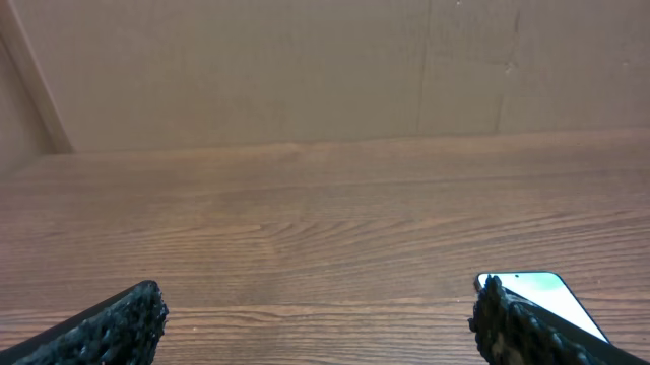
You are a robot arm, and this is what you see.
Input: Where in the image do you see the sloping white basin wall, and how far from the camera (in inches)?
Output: not in view
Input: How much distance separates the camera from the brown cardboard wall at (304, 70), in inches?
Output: approximately 22.5 inches
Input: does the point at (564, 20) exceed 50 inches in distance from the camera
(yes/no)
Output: no
